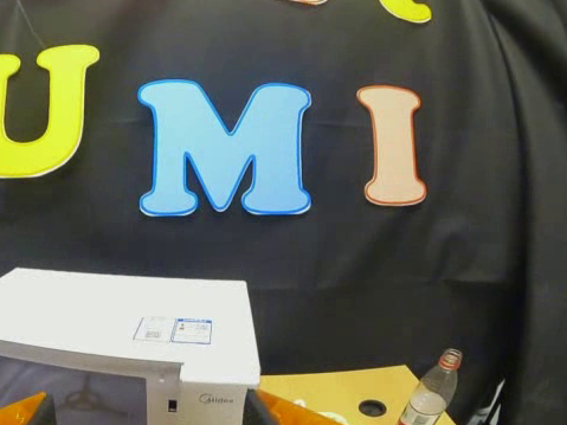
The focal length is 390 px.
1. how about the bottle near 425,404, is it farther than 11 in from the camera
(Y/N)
Y
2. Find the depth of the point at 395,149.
31.3 in
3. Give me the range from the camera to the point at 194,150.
27.1 in
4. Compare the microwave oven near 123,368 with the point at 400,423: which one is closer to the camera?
The microwave oven near 123,368
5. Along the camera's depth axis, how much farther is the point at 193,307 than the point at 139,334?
3.9 in
